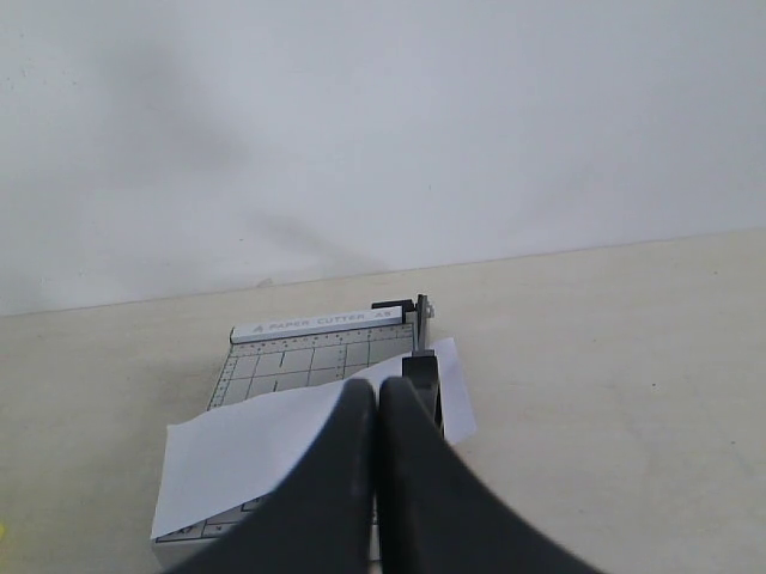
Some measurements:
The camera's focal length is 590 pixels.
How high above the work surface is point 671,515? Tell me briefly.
Point 671,515 is 0.0 cm above the work surface.
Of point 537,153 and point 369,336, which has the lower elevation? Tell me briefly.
Of point 537,153 and point 369,336, point 369,336 is lower.
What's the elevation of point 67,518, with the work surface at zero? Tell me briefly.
Measured up from the work surface, point 67,518 is at 0.0 cm.
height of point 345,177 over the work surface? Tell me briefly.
Point 345,177 is 12.4 cm above the work surface.
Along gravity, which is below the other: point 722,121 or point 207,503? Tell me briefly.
Of point 722,121 and point 207,503, point 207,503 is lower.
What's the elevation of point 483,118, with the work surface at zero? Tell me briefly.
Measured up from the work surface, point 483,118 is at 16.8 cm.
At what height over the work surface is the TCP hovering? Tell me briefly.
The fingertips are 27.2 cm off the work surface.
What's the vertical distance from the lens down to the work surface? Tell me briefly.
The lens's height over the work surface is 36.1 cm.
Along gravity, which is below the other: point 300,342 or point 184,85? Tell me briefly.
Of point 300,342 and point 184,85, point 300,342 is lower.
